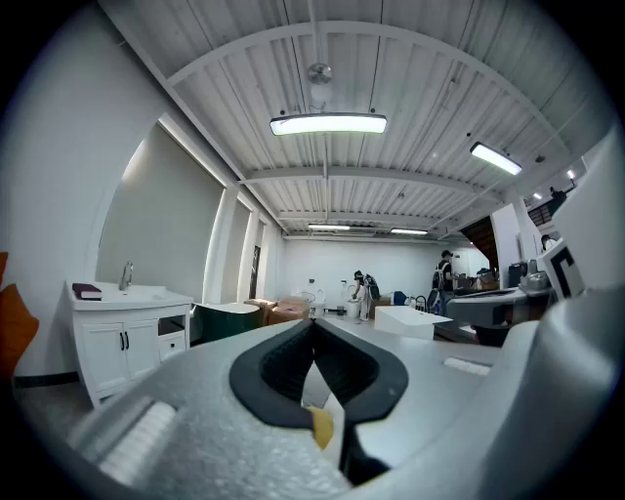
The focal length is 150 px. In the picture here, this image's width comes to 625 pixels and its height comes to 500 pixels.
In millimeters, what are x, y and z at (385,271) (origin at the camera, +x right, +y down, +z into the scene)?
(2415, 812, 4518)

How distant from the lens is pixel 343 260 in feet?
15.668

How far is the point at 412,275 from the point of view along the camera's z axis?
4368mm

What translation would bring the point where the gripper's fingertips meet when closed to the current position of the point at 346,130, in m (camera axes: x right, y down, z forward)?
(0.334, -1.213, 1.109)

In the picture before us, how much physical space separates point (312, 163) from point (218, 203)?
1.649 metres

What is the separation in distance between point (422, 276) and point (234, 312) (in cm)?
545.4

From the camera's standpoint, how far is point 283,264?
4.871 m

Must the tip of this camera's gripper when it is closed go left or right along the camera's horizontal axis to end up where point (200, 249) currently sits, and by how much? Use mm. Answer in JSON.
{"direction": "left", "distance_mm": 1599}

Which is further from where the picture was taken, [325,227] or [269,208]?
[325,227]

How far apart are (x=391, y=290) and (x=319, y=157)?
171.85 inches

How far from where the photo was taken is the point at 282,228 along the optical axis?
178.29 inches

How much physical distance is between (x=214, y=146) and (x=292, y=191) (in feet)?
5.661

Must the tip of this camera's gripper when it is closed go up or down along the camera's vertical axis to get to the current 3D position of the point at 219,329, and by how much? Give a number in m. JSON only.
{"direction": "down", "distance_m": 0.896}

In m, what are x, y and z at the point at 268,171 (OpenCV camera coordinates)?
(-0.735, -1.287, 2.288)

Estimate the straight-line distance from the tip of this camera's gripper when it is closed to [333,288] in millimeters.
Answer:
4754

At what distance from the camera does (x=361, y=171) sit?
210.8 centimetres

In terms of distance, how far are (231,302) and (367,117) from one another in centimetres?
341.8

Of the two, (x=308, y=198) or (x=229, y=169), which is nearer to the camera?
(x=229, y=169)

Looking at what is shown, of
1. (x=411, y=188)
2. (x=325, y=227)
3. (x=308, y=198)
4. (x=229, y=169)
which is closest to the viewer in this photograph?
(x=229, y=169)

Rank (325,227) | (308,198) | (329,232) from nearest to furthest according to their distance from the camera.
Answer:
(308,198)
(325,227)
(329,232)

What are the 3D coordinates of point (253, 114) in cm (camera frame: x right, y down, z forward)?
(-67.7, -154.9, 131.1)

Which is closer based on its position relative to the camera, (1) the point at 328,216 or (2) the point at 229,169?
(2) the point at 229,169

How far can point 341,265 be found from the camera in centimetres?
475.2

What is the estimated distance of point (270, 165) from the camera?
2.222m

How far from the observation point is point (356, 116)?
104.2 centimetres

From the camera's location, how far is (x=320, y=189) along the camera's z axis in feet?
9.394

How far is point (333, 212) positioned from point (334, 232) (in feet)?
3.605
